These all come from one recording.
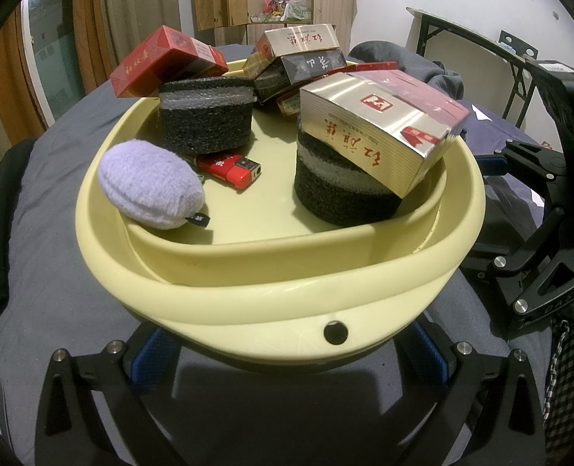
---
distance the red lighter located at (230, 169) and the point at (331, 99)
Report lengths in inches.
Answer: 3.0 inches
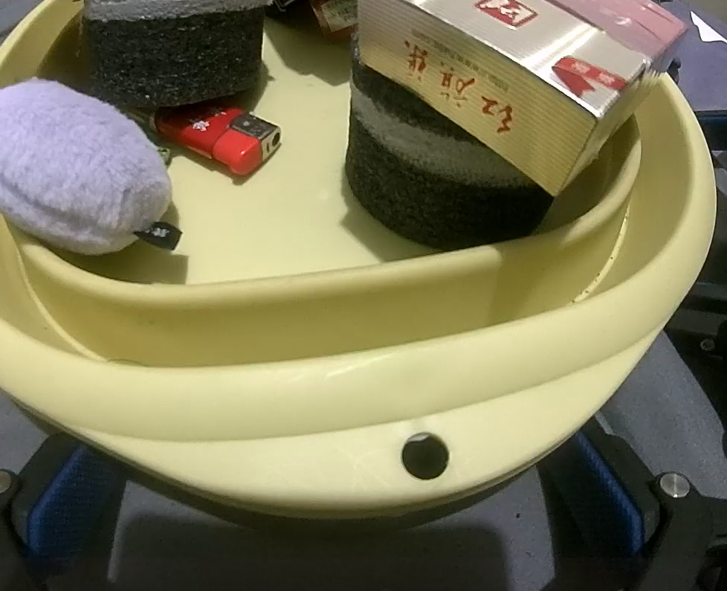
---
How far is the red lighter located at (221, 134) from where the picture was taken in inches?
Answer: 5.2 inches
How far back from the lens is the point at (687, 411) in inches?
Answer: 4.4 inches
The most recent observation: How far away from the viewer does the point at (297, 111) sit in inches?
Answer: 6.1 inches
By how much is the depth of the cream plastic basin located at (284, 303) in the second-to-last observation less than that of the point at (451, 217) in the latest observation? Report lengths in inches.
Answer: 2.2 inches
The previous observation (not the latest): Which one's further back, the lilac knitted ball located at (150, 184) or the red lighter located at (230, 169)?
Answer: The red lighter
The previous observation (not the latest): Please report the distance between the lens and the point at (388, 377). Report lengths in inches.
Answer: 3.3 inches
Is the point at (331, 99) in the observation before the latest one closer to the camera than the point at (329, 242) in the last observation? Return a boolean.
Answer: True
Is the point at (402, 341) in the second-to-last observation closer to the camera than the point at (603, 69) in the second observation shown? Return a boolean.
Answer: False
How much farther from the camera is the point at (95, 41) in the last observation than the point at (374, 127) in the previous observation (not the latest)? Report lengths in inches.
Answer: 1.3 inches
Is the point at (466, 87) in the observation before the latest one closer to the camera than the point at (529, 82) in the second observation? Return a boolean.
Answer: False
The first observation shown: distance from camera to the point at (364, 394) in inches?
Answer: 3.1 inches
